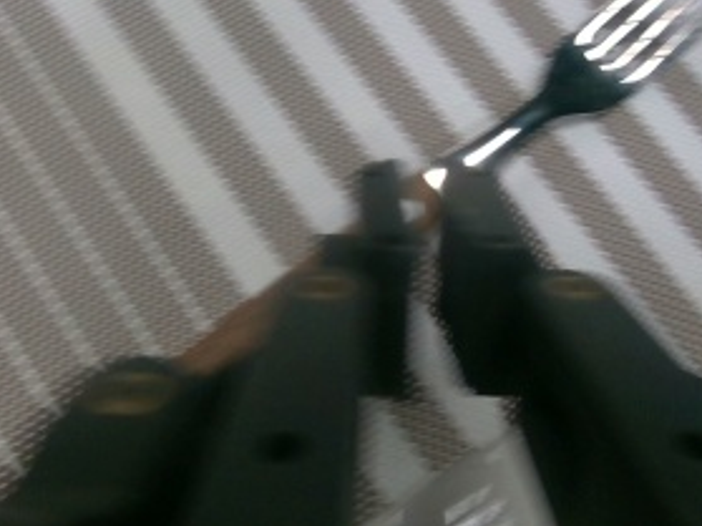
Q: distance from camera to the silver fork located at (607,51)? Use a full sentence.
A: Measured from the camera, the silver fork located at (607,51) is 0.15 m away.
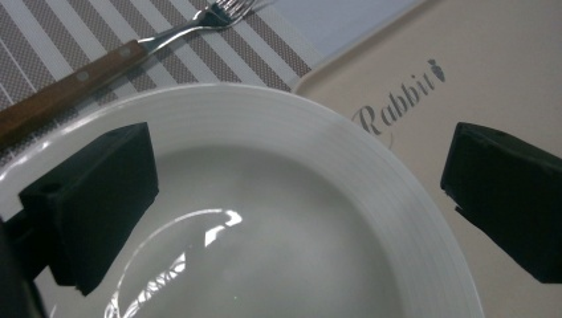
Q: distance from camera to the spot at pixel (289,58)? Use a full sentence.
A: Measured from the camera, the spot at pixel (289,58) is 0.20 m away.
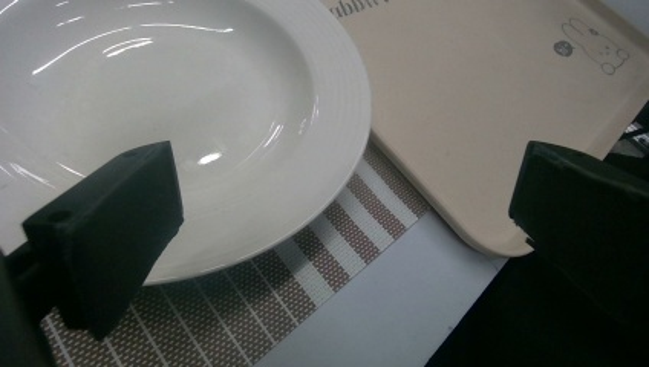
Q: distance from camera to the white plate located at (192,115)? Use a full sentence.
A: Measured from the camera, the white plate located at (192,115) is 0.18 m away.
